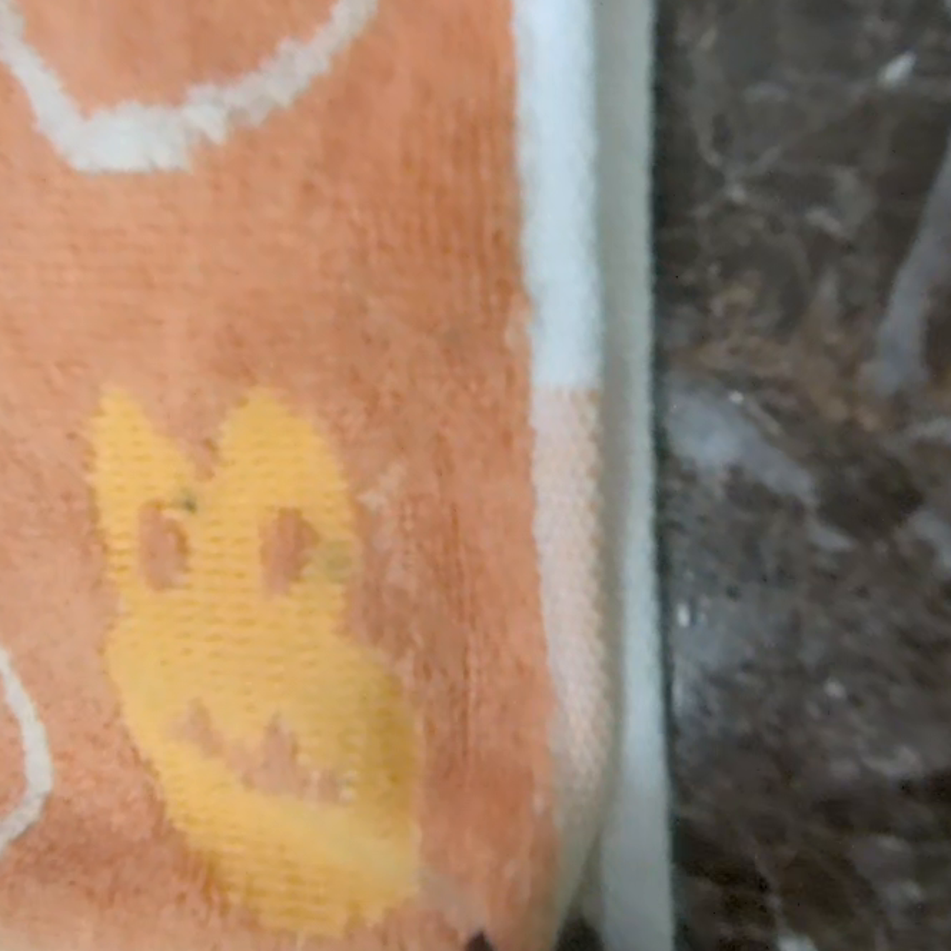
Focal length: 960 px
Query: What's the real length of the yellow bunny, longest dimension? In cm, please. Answer in JSON.
Result: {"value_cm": 5.2}
Query: From this vantage point, how far off is the yellow bunny? In cm, please. Answer in JSON.
Result: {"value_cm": 10.2}
